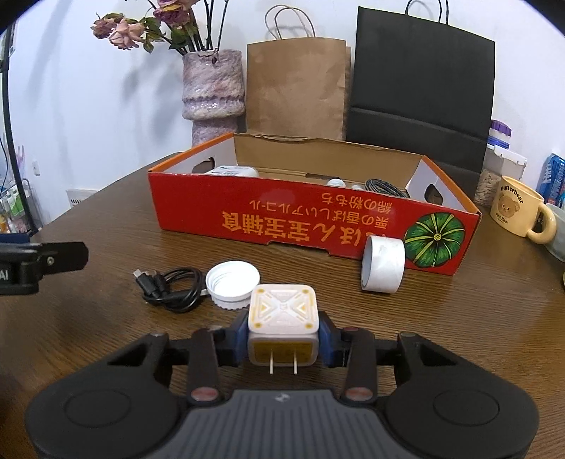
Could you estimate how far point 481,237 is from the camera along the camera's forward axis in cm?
29.7

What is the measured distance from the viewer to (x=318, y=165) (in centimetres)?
42.3

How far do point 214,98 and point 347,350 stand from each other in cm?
50.5

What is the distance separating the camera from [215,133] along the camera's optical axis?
0.49 m

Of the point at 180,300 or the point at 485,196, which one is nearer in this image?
the point at 180,300

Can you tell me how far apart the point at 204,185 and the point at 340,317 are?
167mm

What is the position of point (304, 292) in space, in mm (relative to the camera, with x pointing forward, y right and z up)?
(143, 11, -21)

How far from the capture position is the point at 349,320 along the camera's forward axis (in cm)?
18.5

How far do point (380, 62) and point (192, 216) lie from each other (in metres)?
0.38

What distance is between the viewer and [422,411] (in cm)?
4.5

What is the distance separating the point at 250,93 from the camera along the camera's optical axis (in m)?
0.47

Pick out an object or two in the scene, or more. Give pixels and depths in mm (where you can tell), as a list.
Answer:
- yellow bear mug (519, 210)
- white cube-shaped plug adapter (283, 313): 130 mm
- white tape roll (383, 264): 182 mm
- wooden table (441, 335): 169 mm
- coiled black cable (170, 288)
- open red cardboard box (283, 226): 240 mm

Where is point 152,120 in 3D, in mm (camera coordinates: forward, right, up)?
(615, -378, 387)

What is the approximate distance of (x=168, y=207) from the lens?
0.26 m

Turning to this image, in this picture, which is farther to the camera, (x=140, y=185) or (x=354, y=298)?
(x=140, y=185)

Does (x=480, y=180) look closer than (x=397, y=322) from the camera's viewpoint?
No

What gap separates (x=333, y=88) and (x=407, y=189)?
23.2cm

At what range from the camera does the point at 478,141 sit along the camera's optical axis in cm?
33.1
